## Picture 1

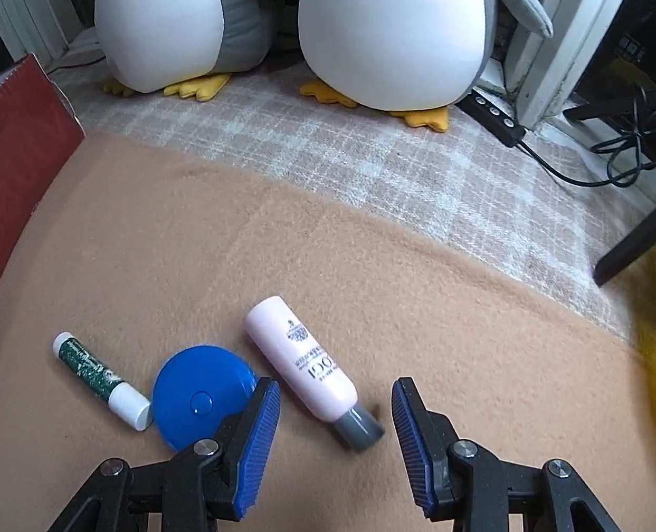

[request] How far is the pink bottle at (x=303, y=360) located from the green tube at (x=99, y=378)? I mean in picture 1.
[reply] Approximately 10.0 cm
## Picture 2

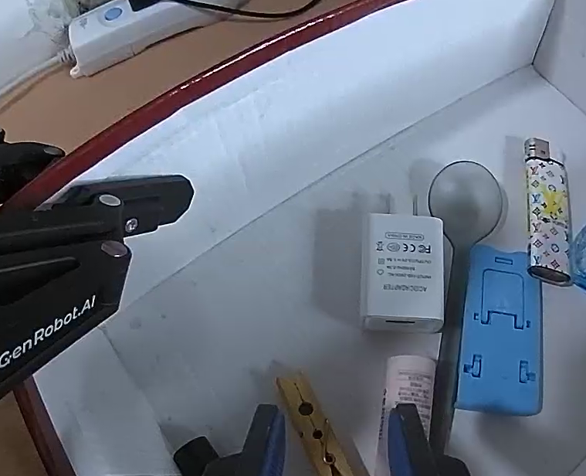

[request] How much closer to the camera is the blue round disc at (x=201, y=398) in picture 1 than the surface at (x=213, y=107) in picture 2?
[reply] 4.4 cm
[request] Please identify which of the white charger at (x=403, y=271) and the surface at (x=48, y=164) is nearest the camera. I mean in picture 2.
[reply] The surface at (x=48, y=164)
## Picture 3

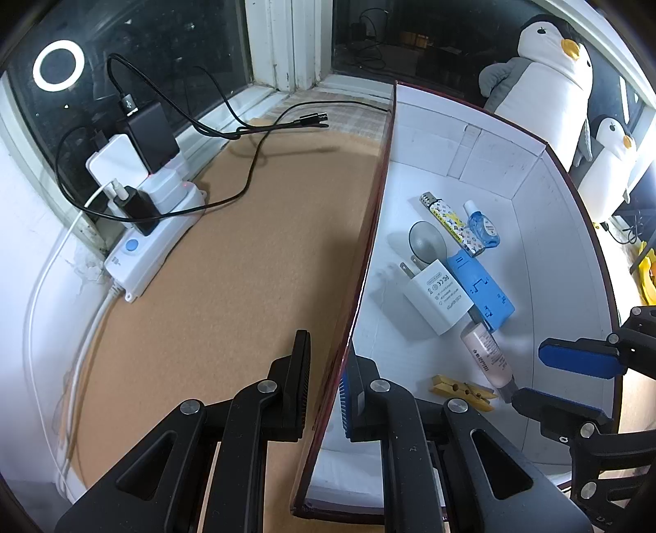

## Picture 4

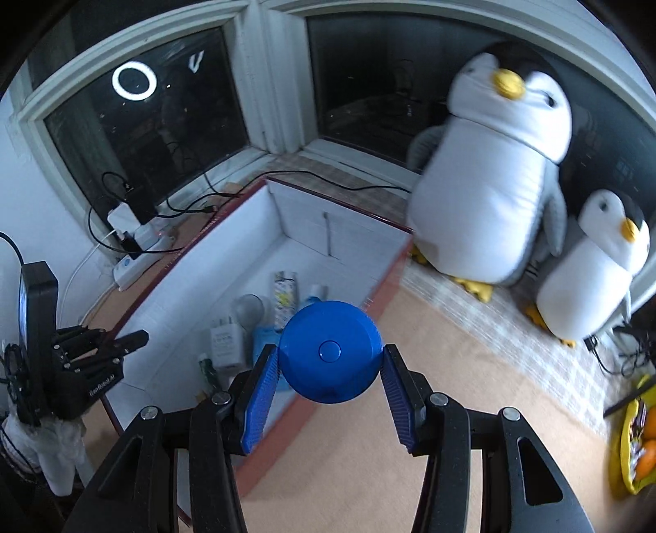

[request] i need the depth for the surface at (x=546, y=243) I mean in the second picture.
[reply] Approximately 20.1 cm
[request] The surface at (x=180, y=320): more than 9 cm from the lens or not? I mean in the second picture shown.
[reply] Yes
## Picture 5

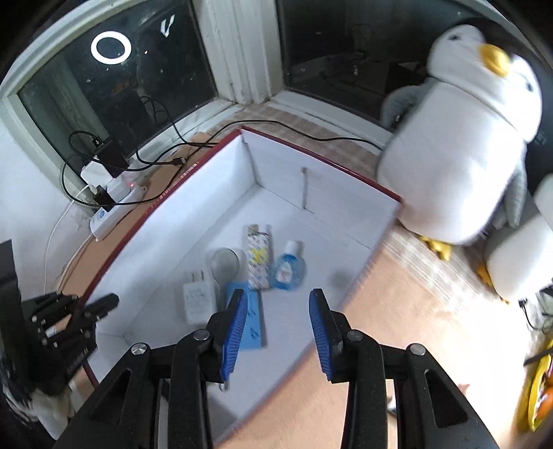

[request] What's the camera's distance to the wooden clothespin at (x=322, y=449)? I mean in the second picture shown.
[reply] Approximately 17.4 cm
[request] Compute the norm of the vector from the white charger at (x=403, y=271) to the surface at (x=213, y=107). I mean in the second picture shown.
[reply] Approximately 10.0 cm
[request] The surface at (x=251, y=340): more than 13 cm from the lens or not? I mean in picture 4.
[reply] Yes
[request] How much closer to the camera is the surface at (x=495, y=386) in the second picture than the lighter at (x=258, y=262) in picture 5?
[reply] 5.9 cm
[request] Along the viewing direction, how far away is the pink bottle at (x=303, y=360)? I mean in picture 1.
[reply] Approximately 12.0 cm
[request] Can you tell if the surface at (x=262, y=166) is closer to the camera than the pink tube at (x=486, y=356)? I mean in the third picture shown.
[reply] No
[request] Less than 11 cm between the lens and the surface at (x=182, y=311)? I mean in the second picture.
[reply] No
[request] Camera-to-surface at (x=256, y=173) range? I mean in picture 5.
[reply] Approximately 27.9 cm
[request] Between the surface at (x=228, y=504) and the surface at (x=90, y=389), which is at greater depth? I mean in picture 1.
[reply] The surface at (x=90, y=389)
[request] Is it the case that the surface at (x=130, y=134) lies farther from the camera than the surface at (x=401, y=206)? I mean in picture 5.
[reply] Yes
